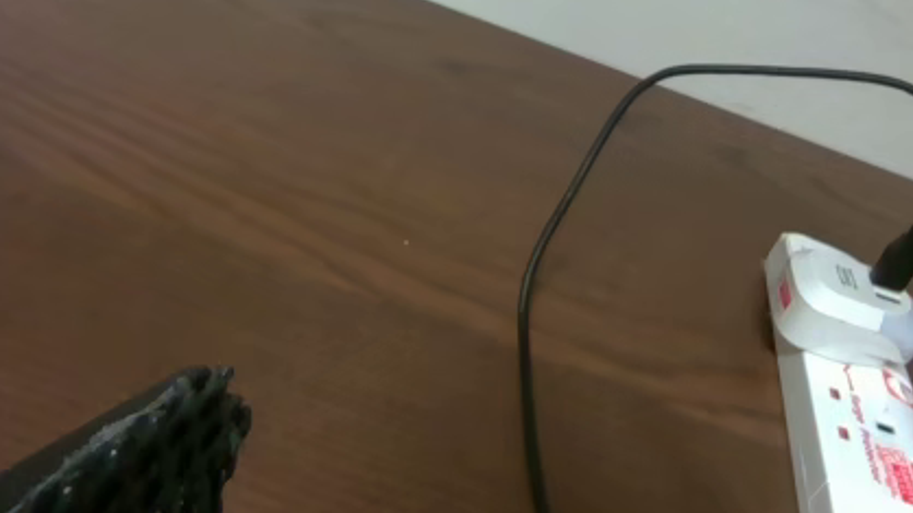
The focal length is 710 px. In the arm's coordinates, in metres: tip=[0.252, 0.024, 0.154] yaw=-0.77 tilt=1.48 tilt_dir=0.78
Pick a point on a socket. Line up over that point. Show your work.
Socket: at (863, 404)
Where the gripper would land: below the picture
Offset right in the picture ~ 0.181 m
Offset up in the picture ~ 0.157 m
Picture right, in the arm's axes = (cos(yaw), sin(yaw)) = (cos(-0.77), sin(-0.77)) = (0.718, -0.696)
Picture up, in the arm's axes = (-sin(yaw), cos(yaw)) = (0.696, 0.718)
Move = offset right * picture right + offset up * picture up = 0.181 * (0.718, -0.696) + 0.157 * (0.696, 0.718) = (0.239, -0.013) m
New position = tip + move = (0.252, 0.024) + (0.239, -0.013) = (0.491, 0.011) m
Distance to move = sqrt(0.239**2 + (-0.013)**2) = 0.239 m
Lined up to begin with (within 0.02 m)? 0.239 >= 0.02, so no
